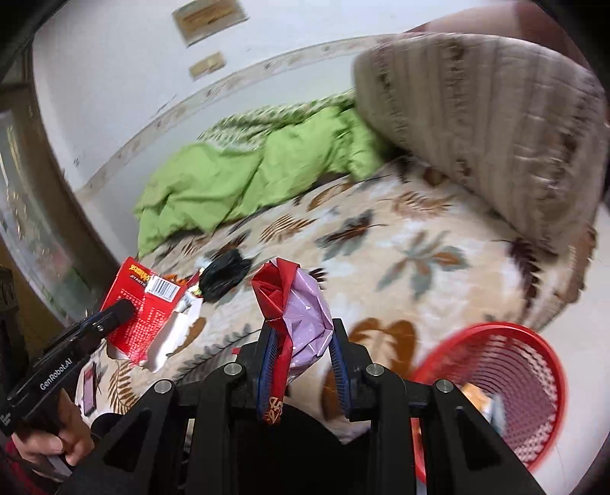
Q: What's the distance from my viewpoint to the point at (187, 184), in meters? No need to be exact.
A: 0.74 m
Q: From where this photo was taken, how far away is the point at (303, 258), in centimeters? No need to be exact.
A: 48 cm
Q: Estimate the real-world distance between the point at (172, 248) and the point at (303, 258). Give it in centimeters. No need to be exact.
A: 60 cm
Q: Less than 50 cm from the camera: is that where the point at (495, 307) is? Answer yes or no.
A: yes
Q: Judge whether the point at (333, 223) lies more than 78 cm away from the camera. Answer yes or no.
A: no
